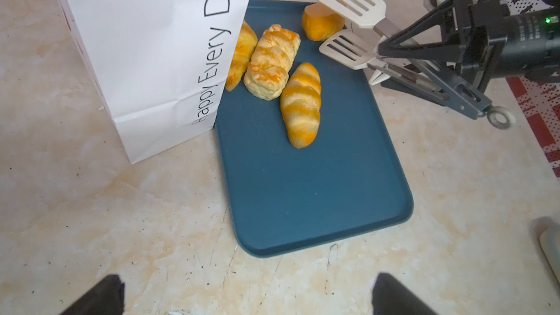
Estimate the left/right move needed to align the gripper with the dark teal tray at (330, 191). Report lengths in meters. Roughly is fine. -> 0.12 right
Camera distance of the dark teal tray (meters)? Roughly is fine. Leave out the unit. -> 0.36
